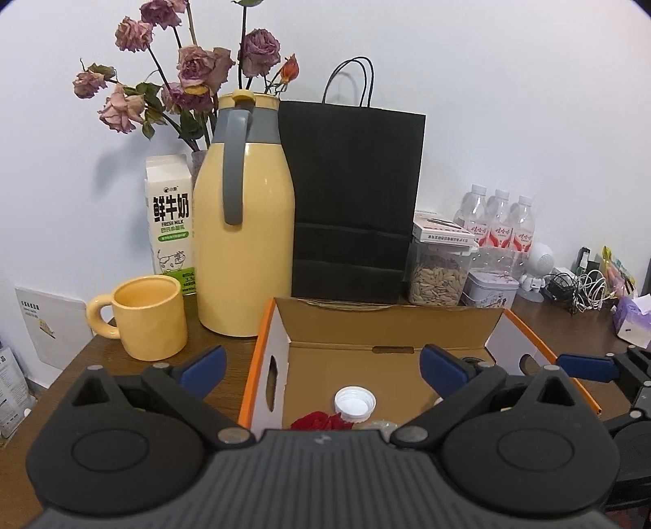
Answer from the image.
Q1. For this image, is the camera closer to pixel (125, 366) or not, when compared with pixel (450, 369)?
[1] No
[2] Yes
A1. 1

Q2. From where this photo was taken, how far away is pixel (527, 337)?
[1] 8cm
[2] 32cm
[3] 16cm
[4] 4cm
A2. 2

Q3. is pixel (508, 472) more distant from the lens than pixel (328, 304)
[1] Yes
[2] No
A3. 2

